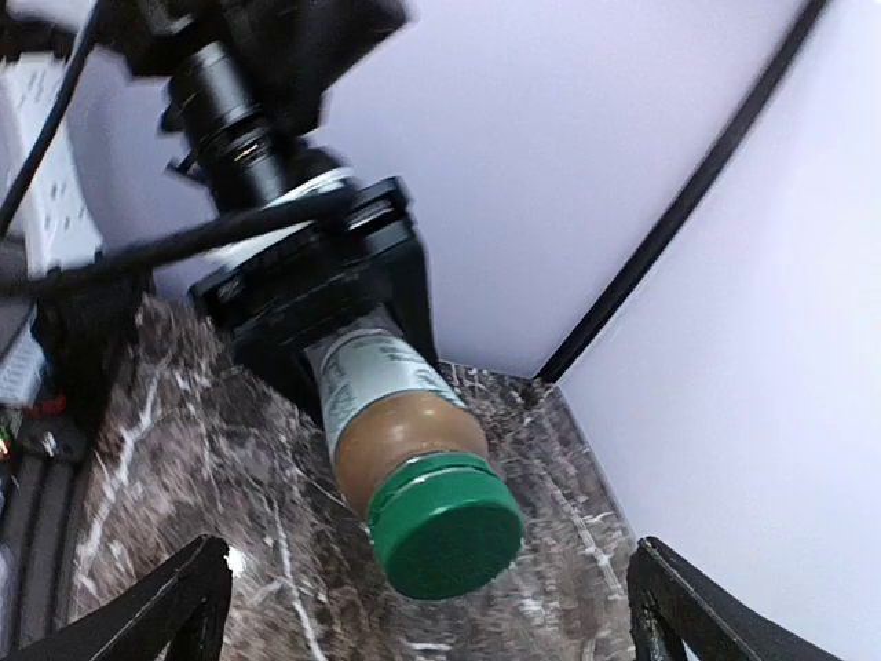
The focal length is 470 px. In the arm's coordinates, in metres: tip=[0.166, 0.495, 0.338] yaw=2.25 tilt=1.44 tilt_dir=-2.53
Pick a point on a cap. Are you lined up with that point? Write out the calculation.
Cap: pixel (443, 528)
Spot straight below the gripper: below the picture
Offset right in the picture: about 0.006 m
Offset up in the picture: about 0.015 m
Picture right, in the arm's axes = (cos(yaw), sin(yaw)) = (cos(2.25), sin(2.25)) = (-0.628, 0.778)
Picture up, in the arm's axes = (-sin(yaw), cos(yaw)) = (-0.778, -0.628)
Move = offset right * picture right + offset up * picture up = 0.006 * (-0.628, 0.778) + 0.015 * (-0.778, -0.628) = (-0.015, -0.005) m
Target = tip + move = (0.166, 0.495) + (-0.015, -0.005) = (0.151, 0.490) m
Length of the move = sqrt((-0.015)^2 + (-0.005)^2) = 0.016 m
Lined up (within 0.02 m)? 0.016 < 0.02, so yes
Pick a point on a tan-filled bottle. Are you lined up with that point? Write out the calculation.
Tan-filled bottle: pixel (393, 413)
Spot straight below the gripper: below the picture
Offset right in the picture: about -0.010 m
Offset up in the picture: about 0.052 m
Picture right, in the arm's axes = (cos(yaw), sin(yaw)) = (cos(2.25), sin(2.25)) = (-0.628, 0.778)
Picture up, in the arm's axes = (-sin(yaw), cos(yaw)) = (-0.778, -0.628)
Move = offset right * picture right + offset up * picture up = -0.010 * (-0.628, 0.778) + 0.052 * (-0.778, -0.628) = (-0.034, -0.040) m
Target = tip + move = (0.166, 0.495) + (-0.034, -0.040) = (0.132, 0.455) m
Length of the move = sqrt((-0.034)^2 + (-0.040)^2) = 0.052 m
Lined up (within 0.02 m)? 0.052 >= 0.02, so no
